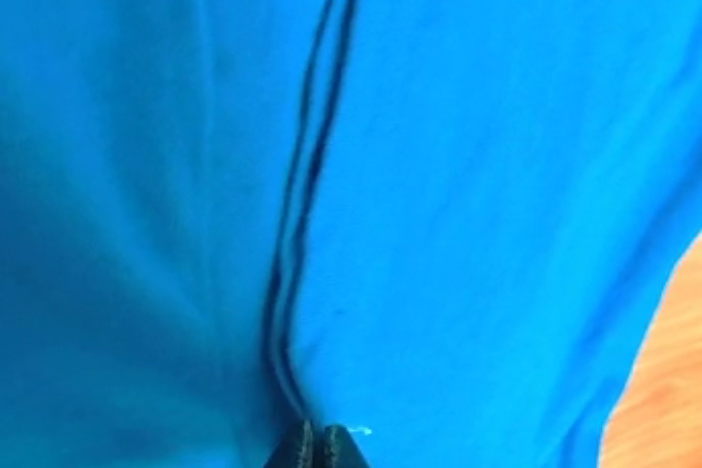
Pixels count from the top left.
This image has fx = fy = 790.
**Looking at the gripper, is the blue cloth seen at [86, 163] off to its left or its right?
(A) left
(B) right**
A

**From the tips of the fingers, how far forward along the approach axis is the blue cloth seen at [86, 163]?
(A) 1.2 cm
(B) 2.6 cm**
A

